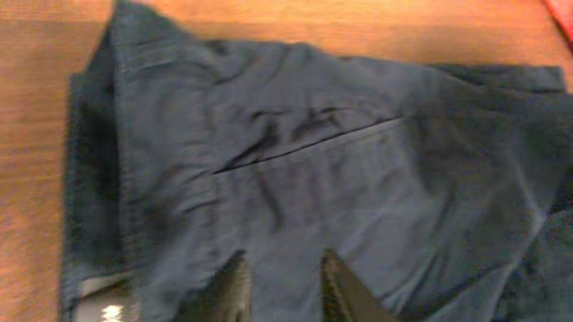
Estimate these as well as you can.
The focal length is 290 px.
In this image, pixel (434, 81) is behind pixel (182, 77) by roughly 0.108 meters.
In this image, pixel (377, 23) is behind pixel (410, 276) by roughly 0.093 meters.
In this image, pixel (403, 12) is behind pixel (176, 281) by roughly 0.170 meters.
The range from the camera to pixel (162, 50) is 0.137 meters.
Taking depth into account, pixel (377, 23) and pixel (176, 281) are 0.281 meters apart.
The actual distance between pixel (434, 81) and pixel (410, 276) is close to 0.163 meters.
